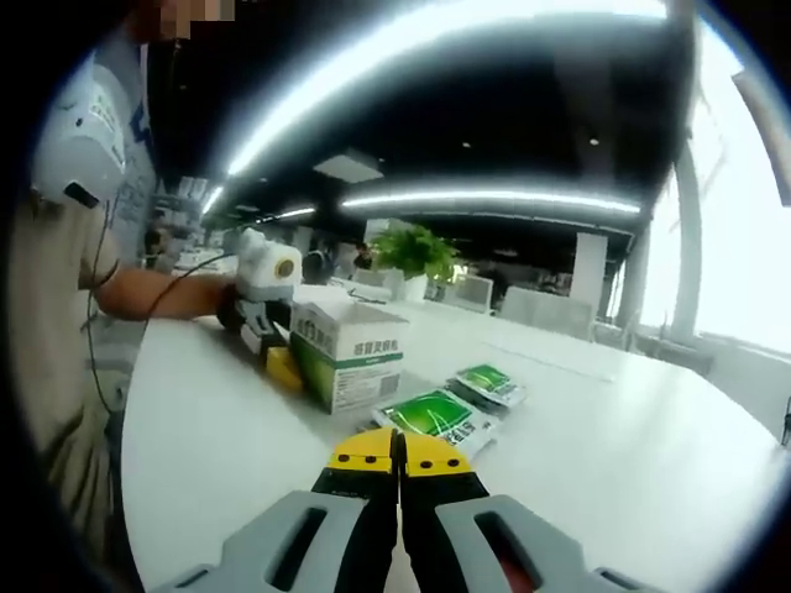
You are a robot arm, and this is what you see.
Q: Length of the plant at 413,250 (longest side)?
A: 321 mm
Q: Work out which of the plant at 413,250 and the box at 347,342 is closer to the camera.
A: The box
